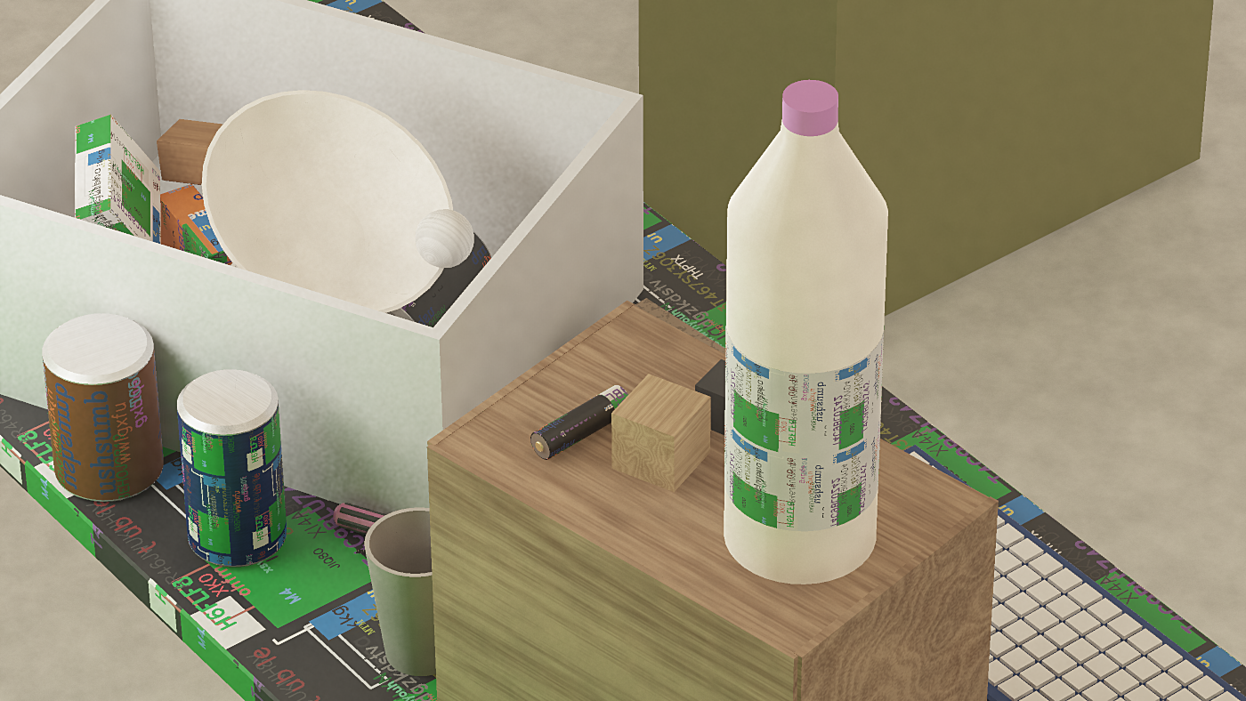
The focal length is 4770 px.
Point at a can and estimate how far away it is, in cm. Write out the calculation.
Position in the image: (103, 406)
Endpoints: (94, 314), (113, 501)
Apparent size = √((113 − 94)² + (501 − 314)²) = 188 px
Real size ≈ 12.7 cm
Distance from the camera = focal length × real size / apparent size = 4770 × 12.7 / 188 = 322.2 cm
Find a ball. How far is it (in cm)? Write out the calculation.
Position in the image: (444, 238)
Endpoints: (415, 238), (473, 238)
Apparent size = 473 − 415 = 58 px
Real size ≈ 3.9 cm
Distance from the camera = focal length × real size / apparent size = 4770 × 3.9 / 58 = 320.7 cm
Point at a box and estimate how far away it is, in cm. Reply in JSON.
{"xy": [116, 181], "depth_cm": 329.4}
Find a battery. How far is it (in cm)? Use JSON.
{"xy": [577, 423], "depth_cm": 280.8}
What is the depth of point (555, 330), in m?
3.26
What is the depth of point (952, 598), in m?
2.78
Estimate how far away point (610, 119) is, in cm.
326.8
